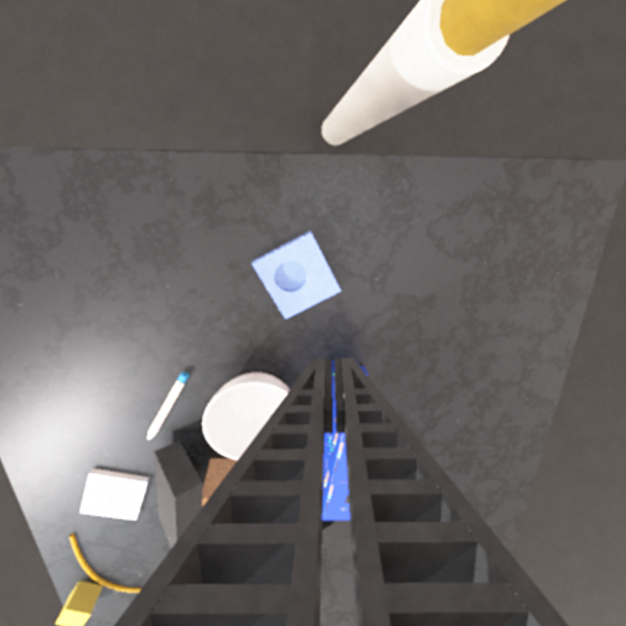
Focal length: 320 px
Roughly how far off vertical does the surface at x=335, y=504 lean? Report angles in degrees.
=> 89
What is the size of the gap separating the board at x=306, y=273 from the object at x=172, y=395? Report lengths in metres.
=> 0.145
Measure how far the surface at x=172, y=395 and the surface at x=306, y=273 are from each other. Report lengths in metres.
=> 0.233
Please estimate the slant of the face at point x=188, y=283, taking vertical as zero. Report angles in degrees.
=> 90
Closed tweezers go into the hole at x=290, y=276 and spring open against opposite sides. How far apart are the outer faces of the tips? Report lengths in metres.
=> 0.038
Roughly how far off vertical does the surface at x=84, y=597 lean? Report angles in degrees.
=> 0
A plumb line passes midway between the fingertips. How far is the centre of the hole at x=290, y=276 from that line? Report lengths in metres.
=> 0.051
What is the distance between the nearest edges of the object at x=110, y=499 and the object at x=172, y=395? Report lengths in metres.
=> 0.070
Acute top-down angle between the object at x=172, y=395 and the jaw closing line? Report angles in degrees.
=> 57
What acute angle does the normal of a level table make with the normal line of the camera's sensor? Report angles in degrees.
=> 24
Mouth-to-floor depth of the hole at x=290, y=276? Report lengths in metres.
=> 0.008
